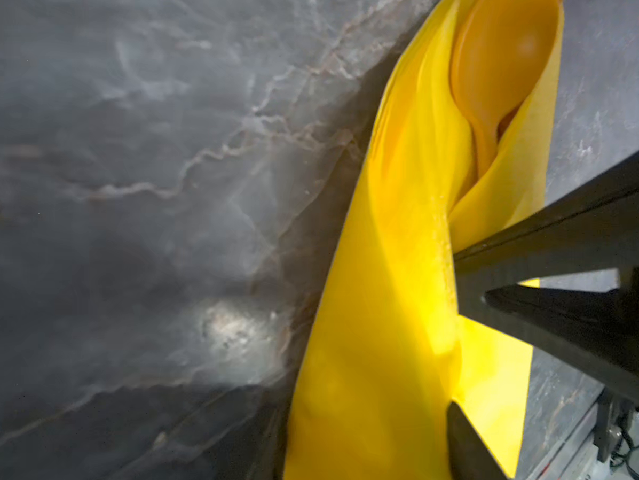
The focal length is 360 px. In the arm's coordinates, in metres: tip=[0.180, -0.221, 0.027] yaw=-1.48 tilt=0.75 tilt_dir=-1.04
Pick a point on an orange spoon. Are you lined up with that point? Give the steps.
Orange spoon: at (507, 32)
Spot straight below the gripper: (348, 428)
Gap right in the picture ≈ 0.066 m
Gap up in the picture ≈ 0.102 m
Picture right, in the arm's axes = (cos(yaw), sin(yaw)) = (cos(-1.48), sin(-1.48)) = (0.091, -0.996)
Picture up, in the arm's axes = (-sin(yaw), cos(yaw)) = (0.996, 0.091)
Move = gap right × picture right + gap up × picture up = 0.066 × (0.091, -0.996) + 0.102 × (0.996, 0.091) = (0.108, -0.056) m
Goal = tip + move = (0.180, -0.221) + (0.108, -0.056) = (0.288, -0.277) m
Distance to move = √(0.108² + (-0.056)²) = 0.122 m
Lined up (within 0.02 m)? 0.122 ≥ 0.02, so no
